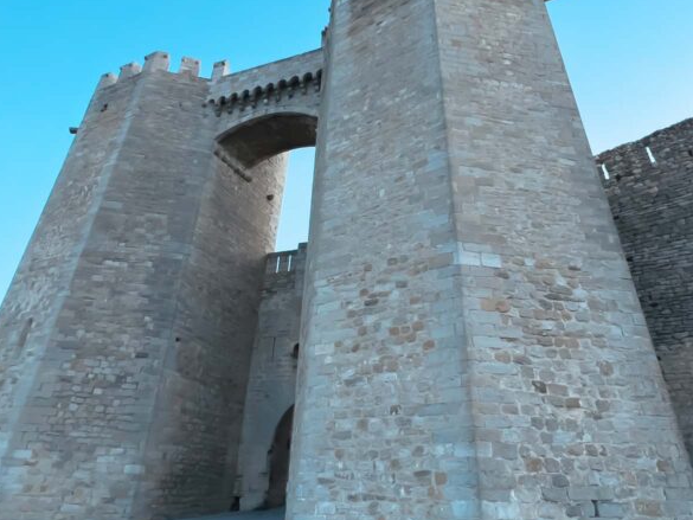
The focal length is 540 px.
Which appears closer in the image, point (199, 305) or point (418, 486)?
point (418, 486)

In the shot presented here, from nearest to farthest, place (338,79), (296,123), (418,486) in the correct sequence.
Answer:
1. (418,486)
2. (338,79)
3. (296,123)

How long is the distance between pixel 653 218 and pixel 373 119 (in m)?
5.28

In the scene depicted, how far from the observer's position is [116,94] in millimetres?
12592

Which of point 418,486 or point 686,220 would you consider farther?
point 686,220

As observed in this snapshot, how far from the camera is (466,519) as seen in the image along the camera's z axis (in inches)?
186

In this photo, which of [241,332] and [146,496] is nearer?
[146,496]

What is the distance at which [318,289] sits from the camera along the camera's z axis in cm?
675

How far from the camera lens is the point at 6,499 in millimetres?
8234

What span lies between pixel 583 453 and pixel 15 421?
26.5 feet

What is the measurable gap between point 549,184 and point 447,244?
1.69 metres

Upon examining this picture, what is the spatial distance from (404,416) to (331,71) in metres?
5.85

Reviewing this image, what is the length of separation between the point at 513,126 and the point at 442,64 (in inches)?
51.0

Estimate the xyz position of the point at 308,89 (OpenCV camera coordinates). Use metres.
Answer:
(-0.86, -3.84, 11.66)

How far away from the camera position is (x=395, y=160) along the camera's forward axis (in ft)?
22.5

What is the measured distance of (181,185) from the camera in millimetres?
11433

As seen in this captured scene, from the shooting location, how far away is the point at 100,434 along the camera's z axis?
8987 mm

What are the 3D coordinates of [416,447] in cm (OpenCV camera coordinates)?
(64, 169, 522)

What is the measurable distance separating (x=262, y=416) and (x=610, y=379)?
7.68m

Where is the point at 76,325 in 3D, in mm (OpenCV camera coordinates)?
(-4630, 1057, 9476)

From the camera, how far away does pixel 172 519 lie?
9.40 m

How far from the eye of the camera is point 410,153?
6.76 meters

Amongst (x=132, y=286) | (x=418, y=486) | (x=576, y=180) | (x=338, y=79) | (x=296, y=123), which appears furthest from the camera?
(x=296, y=123)
